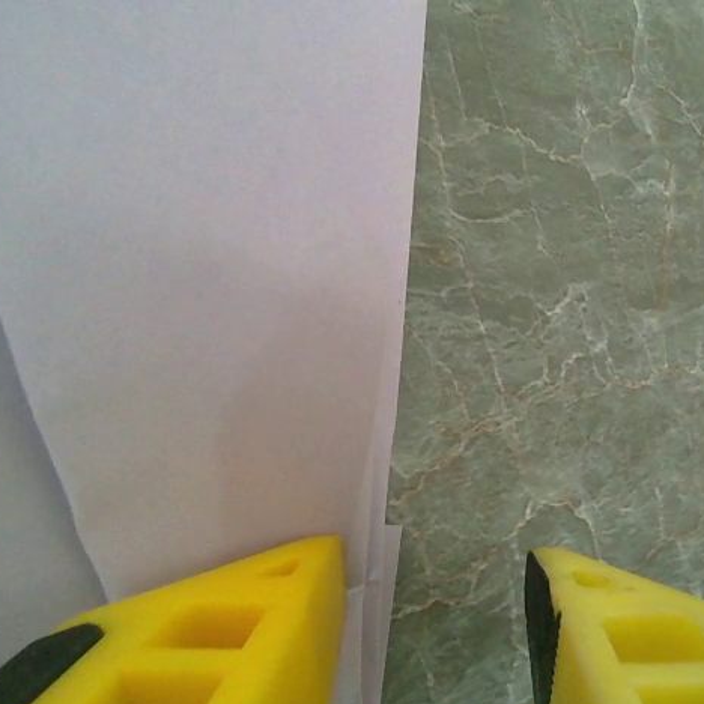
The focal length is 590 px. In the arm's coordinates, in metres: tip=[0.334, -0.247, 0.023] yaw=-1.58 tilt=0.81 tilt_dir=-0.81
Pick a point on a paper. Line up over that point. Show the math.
Paper: pixel (185, 176)
Going straight down, the gripper lands at: (395, 566)
Error right in the picture ≈ -0.036 m
Error up in the picture ≈ 0.063 m
Picture right, in the arm's axes = (cos(yaw), sin(yaw)) = (cos(-1.58), sin(-1.58)) = (-0.009, -1.000)
Picture up, in the arm's axes = (-sin(yaw), cos(yaw)) = (1.000, -0.009)
Move = error right · picture right + error up · picture up = -0.036 · (-0.009, -1.000) + 0.063 · (1.000, -0.009) = (0.063, 0.035) m
Target = tip + move = (0.334, -0.247) + (0.063, 0.035) = (0.397, -0.212) m
Length of the move = √(0.063² + 0.035²) = 0.072 m
Lined up before moving (within 0.02 m)? 0.072 ≥ 0.02, so no
